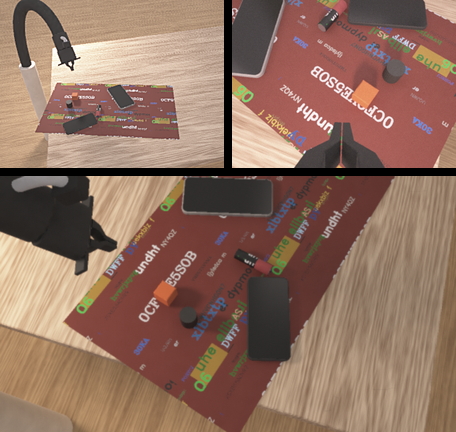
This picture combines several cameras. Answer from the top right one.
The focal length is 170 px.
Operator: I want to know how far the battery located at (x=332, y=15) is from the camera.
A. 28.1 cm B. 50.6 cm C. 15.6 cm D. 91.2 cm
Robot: A.
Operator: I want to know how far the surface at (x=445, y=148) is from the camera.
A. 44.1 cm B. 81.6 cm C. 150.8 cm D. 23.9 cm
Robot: B.
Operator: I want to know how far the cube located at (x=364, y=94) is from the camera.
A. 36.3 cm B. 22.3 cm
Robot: B.
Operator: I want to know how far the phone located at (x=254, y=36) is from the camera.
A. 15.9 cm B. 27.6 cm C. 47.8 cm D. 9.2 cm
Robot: B.
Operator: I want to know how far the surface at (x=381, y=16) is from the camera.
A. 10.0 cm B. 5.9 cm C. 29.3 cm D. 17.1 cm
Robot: C.
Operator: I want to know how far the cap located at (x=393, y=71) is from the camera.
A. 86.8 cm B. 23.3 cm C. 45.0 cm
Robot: B.
